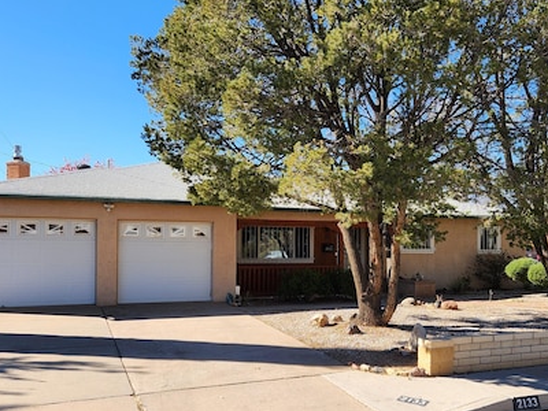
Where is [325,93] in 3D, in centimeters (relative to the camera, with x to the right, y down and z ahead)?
(85, -181, 924)

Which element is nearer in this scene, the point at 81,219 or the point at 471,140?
the point at 471,140

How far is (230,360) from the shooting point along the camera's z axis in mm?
8363

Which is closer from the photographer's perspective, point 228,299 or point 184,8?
point 184,8

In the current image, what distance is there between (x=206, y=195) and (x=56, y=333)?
3.69 m

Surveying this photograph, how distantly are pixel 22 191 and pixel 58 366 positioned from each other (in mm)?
7274

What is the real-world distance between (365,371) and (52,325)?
6727 mm

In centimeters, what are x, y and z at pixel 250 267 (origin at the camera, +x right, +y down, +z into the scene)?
(-69, 185, 1666)

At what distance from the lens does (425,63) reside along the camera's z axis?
7452 mm

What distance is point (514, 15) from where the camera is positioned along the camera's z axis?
8290 mm

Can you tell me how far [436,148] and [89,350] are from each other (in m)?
6.38

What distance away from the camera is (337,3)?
8.10m

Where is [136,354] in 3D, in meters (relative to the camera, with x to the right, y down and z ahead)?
(-2.13, 2.32, 8.86)

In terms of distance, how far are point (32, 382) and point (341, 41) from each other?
5.93 m

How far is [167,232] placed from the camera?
50.6 ft

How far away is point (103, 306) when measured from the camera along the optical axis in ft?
47.4

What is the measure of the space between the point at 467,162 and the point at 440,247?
9.93 metres

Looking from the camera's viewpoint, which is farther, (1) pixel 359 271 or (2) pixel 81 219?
(2) pixel 81 219

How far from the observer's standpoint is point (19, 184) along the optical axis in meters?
14.8

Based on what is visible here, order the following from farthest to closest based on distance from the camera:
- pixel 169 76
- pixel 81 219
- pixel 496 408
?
pixel 81 219 → pixel 169 76 → pixel 496 408

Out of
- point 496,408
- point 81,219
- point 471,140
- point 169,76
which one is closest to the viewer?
point 496,408

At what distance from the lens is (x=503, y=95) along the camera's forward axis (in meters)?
9.49

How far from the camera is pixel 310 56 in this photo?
8.57 meters
